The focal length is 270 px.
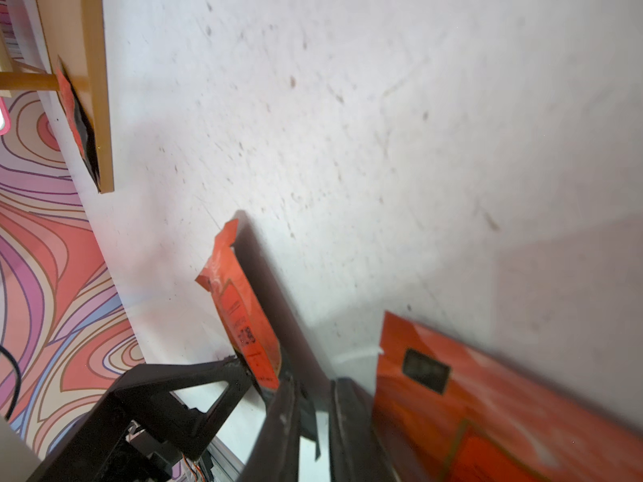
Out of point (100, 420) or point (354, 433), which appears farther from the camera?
point (100, 420)

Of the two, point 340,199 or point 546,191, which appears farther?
point 340,199

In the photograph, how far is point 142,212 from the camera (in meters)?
0.23

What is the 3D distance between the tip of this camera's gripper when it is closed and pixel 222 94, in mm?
106

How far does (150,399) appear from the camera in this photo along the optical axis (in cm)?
16.1

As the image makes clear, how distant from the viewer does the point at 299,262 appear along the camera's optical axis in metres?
0.10

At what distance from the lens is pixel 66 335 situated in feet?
1.87

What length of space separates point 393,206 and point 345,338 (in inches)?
1.92

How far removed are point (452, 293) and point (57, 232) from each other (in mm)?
802

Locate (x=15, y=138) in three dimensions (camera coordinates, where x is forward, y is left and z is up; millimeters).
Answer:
(567, 650, 204)

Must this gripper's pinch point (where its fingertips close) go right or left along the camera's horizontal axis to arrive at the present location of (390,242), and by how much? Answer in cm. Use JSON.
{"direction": "right", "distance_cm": 1.7}

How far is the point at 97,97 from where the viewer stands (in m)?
0.20

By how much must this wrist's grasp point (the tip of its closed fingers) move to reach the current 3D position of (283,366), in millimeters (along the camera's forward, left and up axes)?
(15, 16, 3)

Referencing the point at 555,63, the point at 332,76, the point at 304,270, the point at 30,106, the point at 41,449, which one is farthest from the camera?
the point at 30,106

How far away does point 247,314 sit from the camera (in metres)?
0.12

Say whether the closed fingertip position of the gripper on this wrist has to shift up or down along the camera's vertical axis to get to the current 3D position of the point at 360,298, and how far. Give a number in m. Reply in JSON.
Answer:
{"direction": "up", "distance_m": 0.035}

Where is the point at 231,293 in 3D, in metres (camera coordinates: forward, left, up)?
(0.128, 0.043, -0.023)

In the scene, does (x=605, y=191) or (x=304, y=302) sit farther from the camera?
(x=304, y=302)

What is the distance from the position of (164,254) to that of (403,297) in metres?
0.21

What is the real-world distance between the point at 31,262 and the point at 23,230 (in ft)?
0.21

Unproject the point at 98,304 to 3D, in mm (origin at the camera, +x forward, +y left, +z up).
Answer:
(610, 508, -134)

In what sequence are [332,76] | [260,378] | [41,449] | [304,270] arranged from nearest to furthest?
[332,76]
[304,270]
[260,378]
[41,449]

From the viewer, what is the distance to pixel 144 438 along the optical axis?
6.92 inches

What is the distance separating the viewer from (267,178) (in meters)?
0.09

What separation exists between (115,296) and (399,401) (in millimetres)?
755

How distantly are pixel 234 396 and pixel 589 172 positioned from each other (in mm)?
181

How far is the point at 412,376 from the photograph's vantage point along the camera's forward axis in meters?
0.07
